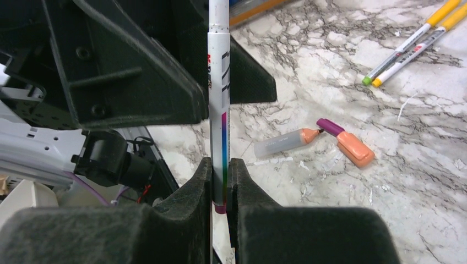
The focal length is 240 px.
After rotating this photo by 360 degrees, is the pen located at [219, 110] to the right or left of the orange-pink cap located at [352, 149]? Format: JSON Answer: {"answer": "left"}
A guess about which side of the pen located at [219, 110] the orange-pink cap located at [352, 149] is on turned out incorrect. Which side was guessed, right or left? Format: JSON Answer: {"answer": "left"}
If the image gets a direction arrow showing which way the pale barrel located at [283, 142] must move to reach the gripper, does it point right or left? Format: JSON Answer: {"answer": "left"}
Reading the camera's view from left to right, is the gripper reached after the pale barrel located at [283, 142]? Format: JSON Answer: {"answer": "no"}
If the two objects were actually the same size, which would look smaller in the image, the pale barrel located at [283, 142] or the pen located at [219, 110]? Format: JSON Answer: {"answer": "the pale barrel"}
